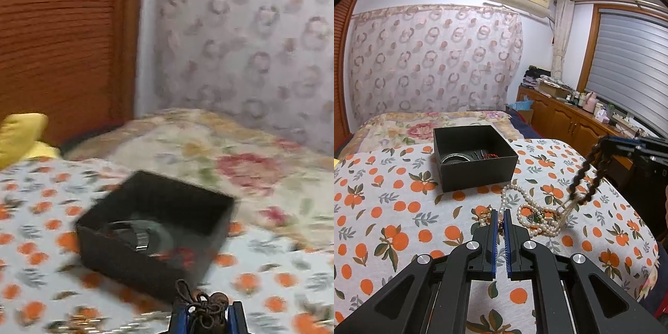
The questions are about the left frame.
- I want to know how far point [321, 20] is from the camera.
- Roughly 170.9 cm.
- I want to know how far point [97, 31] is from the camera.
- Roughly 123.6 cm.
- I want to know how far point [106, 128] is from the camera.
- Roughly 136.3 cm.
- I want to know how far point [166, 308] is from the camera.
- Roughly 28.3 cm.
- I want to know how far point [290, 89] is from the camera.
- Roughly 197.5 cm.
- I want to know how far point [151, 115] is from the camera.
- Roughly 153.6 cm.
